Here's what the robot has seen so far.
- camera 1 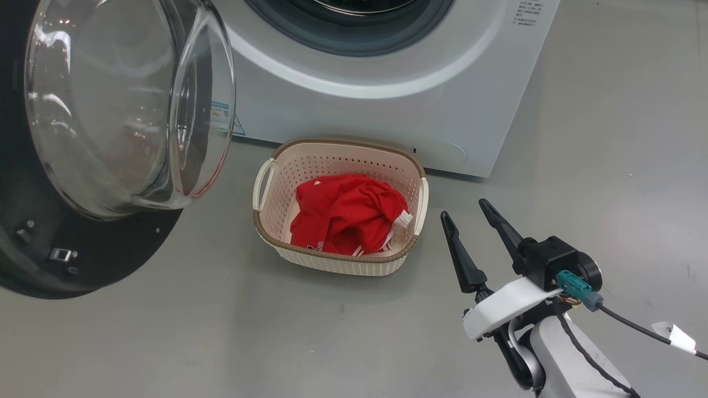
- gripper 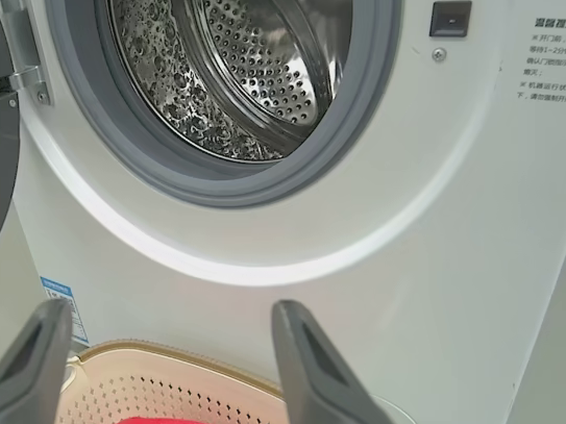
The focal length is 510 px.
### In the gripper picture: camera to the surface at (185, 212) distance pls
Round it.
It's 53 cm away.

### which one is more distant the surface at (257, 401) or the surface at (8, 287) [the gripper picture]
Farther: the surface at (8, 287)

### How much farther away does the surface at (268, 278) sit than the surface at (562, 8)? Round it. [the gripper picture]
By about 18 cm.

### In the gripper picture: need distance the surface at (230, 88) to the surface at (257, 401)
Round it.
Somewhere around 32 cm.

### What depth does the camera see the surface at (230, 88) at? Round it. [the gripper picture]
Close to 53 cm.

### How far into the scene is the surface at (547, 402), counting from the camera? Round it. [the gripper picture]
Close to 69 cm.

